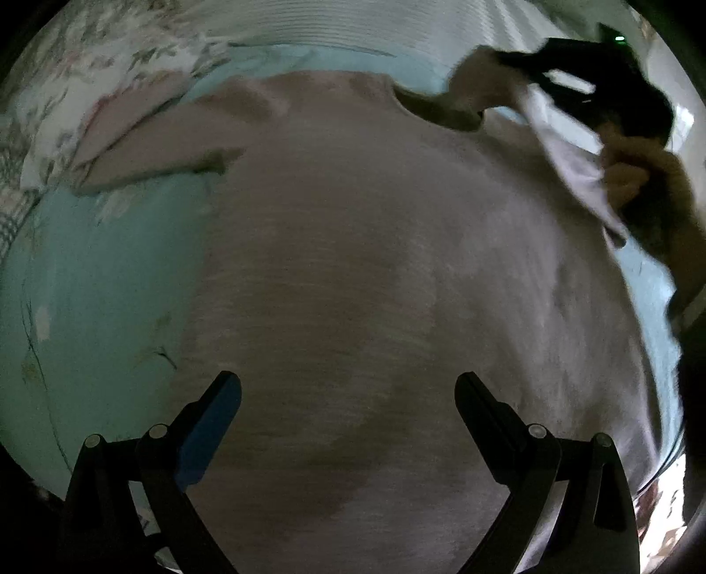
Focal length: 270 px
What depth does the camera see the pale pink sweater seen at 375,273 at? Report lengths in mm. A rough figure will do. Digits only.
167

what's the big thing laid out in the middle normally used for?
wearing on the upper body

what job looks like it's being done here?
spreading out or folding a top

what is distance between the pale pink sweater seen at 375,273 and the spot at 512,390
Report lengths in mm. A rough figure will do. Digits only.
116

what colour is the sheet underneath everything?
the sheet is a light teal blue.

